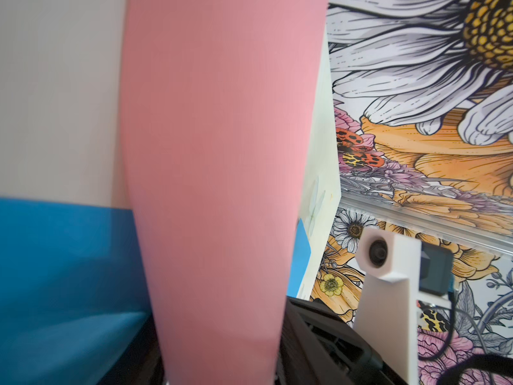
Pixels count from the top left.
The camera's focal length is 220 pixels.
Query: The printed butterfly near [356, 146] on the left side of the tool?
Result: no
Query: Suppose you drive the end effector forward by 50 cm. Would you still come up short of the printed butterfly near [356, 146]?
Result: no
